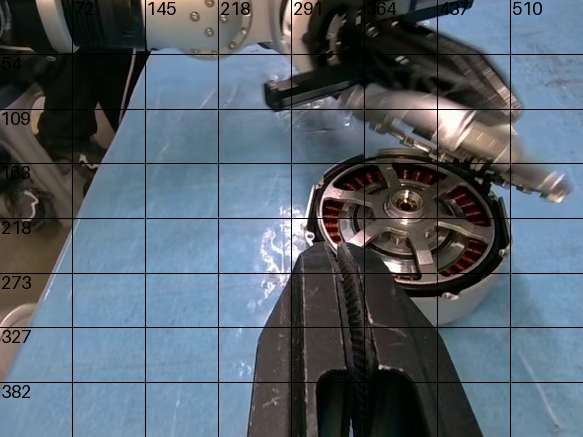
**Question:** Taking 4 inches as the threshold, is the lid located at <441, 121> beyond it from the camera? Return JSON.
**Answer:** {"value": true}

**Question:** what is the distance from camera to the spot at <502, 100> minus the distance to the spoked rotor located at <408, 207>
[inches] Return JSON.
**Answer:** {"value_in": -1.6}

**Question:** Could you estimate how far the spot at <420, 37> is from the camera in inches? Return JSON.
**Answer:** {"value_in": 6.0}

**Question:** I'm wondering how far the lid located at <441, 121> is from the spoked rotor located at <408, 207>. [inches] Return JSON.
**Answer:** {"value_in": 1.7}

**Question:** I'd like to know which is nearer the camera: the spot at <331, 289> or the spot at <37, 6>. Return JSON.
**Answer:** {"value": "spot at <331, 289>"}

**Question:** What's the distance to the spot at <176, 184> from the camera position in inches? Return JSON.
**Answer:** {"value_in": 10.0}

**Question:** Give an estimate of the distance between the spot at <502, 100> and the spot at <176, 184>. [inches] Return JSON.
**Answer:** {"value_in": 7.6}

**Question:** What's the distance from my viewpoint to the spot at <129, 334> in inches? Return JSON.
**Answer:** {"value_in": 7.2}

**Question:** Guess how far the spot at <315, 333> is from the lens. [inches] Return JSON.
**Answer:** {"value_in": 2.5}

